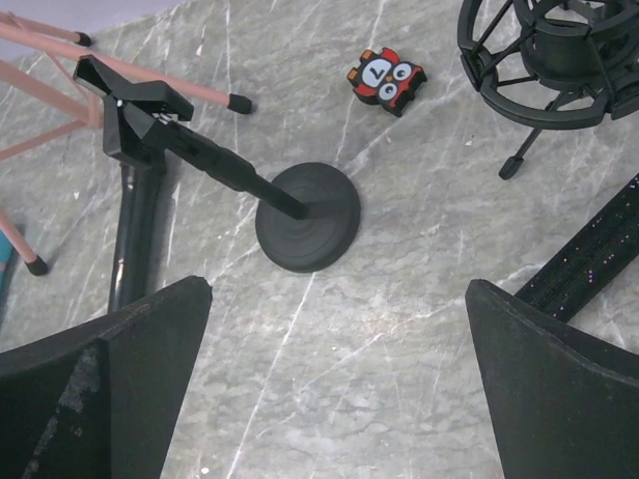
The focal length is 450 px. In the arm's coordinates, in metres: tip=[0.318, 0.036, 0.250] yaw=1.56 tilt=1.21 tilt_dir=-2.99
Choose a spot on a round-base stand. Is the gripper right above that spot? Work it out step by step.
Round-base stand: pixel (306, 243)
Going straight down, the gripper lands at: (467, 334)
Offset right in the picture ~ -0.140 m
Offset up in the picture ~ 0.087 m
Picture right, in the arm's axes = (cos(yaw), sin(yaw)) = (cos(1.56), sin(1.56)) = (0.011, 1.000)
Picture up, in the arm's axes = (-sin(yaw), cos(yaw)) = (-1.000, 0.011)
Move = offset right * picture right + offset up * picture up = -0.140 * (0.011, 1.000) + 0.087 * (-1.000, 0.011) = (-0.089, -0.139) m
Goal = tip + move = (0.318, 0.036) + (-0.089, -0.139) = (0.229, -0.103) m
Distance to move = sqrt((-0.089)**2 + (-0.139)**2) = 0.165 m
Lined up (within 0.02 m)? 0.165 >= 0.02, so no
